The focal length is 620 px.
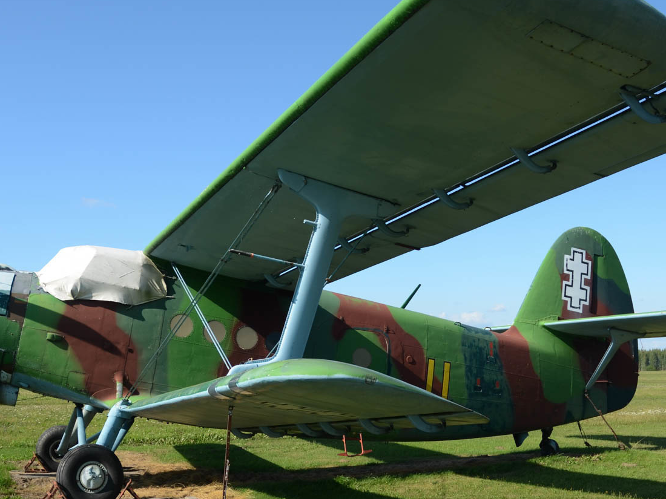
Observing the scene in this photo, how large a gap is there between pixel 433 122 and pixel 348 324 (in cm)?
425

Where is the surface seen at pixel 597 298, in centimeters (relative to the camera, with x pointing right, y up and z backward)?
(490, -91, -1155)

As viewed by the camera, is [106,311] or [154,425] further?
[154,425]

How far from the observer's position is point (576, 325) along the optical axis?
34.4 ft

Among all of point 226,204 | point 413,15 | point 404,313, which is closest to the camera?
point 413,15

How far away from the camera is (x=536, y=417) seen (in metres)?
9.99

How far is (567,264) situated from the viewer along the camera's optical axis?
1138 cm

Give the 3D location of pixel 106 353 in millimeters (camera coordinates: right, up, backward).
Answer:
(-2692, -1239, -7273)

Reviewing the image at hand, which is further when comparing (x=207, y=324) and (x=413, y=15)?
(x=207, y=324)

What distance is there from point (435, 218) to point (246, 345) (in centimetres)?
304

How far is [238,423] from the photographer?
6.94 metres

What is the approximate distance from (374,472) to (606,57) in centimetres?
748

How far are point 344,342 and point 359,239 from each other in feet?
5.66

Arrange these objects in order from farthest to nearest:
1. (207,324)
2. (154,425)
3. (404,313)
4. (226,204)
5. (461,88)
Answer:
(154,425) > (404,313) > (207,324) > (226,204) > (461,88)

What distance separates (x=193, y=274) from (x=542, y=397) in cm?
598

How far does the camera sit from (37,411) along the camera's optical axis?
62.4 ft

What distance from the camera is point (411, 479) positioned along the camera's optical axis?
893 centimetres

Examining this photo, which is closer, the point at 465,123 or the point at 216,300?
the point at 465,123

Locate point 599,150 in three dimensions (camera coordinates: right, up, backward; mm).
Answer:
(2064, 770, -4813)

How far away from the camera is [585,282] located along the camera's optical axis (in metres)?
11.5

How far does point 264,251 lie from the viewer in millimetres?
7707

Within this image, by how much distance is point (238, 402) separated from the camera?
5.21 m

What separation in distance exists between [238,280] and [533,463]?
5935 millimetres
